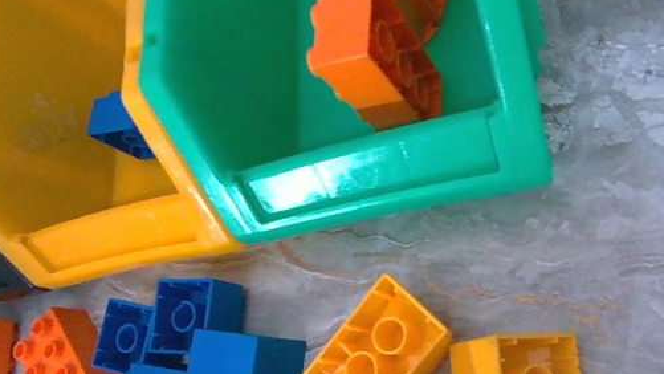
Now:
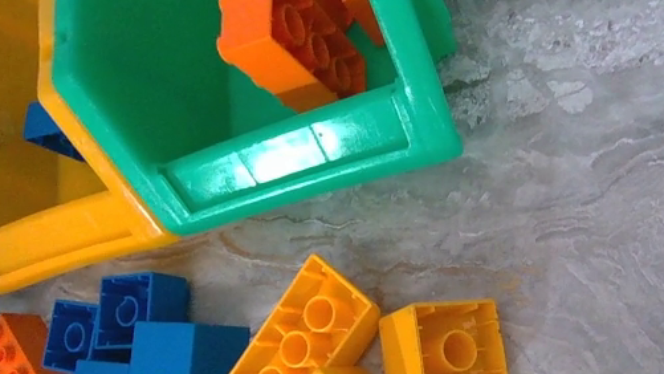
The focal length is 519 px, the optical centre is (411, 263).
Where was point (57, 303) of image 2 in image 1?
[111, 301]
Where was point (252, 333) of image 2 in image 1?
[309, 347]
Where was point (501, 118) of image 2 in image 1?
[586, 146]
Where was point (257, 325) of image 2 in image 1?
[315, 340]
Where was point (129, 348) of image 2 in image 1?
[182, 354]
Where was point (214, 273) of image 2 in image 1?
[271, 283]
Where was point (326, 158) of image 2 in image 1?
[407, 177]
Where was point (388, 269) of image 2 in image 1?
[458, 293]
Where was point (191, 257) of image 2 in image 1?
[248, 265]
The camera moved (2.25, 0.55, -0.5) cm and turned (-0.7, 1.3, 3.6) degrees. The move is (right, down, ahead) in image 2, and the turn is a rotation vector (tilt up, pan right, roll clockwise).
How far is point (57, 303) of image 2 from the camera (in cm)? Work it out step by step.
Match in image 1: (111, 301)
Lens distortion: small
With the camera's turn undone = (111, 301) rotated by (0.7, -1.3, -3.6) degrees = (98, 314)
Shift in x = 98 − 57 = 41 px
Pixels from centre = 98 − 411 = -313 px
Depth = (focal length × move right − pixels from centre × move ahead) ÷ shift = (519 × 2.25 − (-313) × (-0.5)) ÷ 41 = (1167.75 − 156.5) ÷ 41 = 1011.25 ÷ 41 = 24.7 cm
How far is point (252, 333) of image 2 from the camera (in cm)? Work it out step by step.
Match in image 1: (309, 347)
Lens distortion: small
With the camera's turn undone = (309, 347) rotated by (0.7, -1.3, -3.6) degrees = (302, 348)
Shift in x = 302 − 252 = 50 px
Pixels from centre = 302 − 411 = -109 px
Depth = (focal length × move right − pixels from centre × move ahead) ÷ shift = (519 × 2.25 − (-109) × (-0.5)) ÷ 50 = (1167.75 − 54.5) ÷ 50 = 1113.25 ÷ 50 = 22.3 cm
